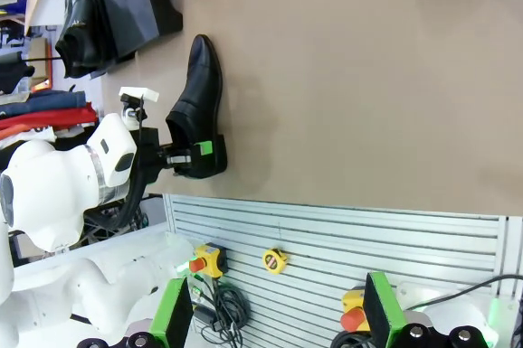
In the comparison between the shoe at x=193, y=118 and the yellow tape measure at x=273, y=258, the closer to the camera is the shoe.
